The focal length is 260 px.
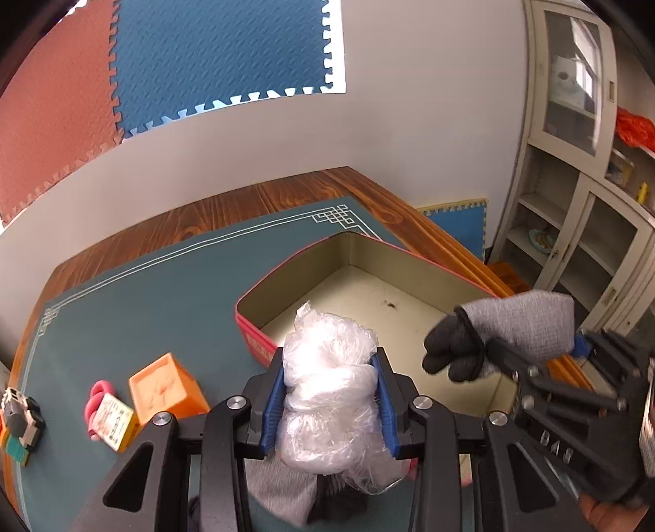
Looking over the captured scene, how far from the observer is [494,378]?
0.200 m

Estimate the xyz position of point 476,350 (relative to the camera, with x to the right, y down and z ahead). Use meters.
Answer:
(0.100, 0.054, 0.144)

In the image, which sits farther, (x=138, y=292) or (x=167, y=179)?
(x=167, y=179)

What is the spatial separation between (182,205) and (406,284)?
0.581 m

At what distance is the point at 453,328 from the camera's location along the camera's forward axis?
0.155 m

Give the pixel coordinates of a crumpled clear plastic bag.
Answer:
[331, 369]

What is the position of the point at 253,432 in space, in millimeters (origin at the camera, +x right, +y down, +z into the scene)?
(-24, 52, 66)

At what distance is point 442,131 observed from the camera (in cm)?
73.3

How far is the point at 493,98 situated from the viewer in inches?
27.38

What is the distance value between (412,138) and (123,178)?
2.745 feet

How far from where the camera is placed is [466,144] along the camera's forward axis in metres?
0.797

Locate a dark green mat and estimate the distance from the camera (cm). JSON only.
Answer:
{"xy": [131, 311], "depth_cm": 30.0}

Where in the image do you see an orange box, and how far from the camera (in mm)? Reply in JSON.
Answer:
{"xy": [166, 388], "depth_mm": 163}

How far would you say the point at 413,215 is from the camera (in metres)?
0.462

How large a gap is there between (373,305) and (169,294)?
0.946ft

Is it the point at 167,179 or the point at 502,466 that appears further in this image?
the point at 167,179

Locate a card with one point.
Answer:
(108, 417)

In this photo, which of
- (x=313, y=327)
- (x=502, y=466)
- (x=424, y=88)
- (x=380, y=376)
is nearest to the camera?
(x=502, y=466)

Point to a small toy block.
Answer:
(18, 424)

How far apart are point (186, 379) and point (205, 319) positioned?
0.357 ft

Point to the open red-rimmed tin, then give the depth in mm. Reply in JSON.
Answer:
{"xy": [351, 261], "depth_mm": 339}

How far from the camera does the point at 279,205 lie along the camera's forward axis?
51.6 cm

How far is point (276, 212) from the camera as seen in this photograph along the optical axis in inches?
19.11
